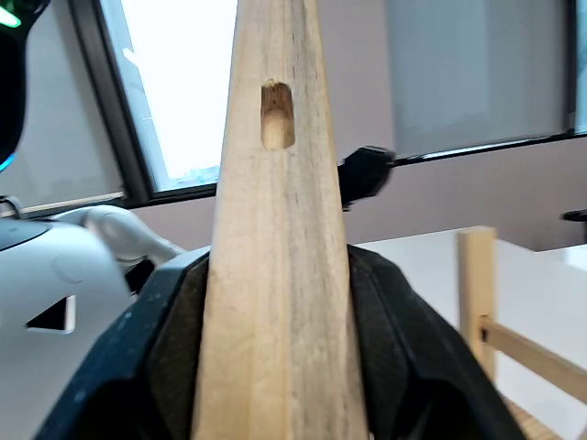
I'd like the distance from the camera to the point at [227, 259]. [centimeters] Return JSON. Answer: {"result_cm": 7.8}
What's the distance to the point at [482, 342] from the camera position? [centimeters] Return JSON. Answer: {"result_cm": 28.9}
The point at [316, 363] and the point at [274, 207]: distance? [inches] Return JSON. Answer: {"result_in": 1.7}
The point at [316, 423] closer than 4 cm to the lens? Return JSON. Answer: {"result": false}
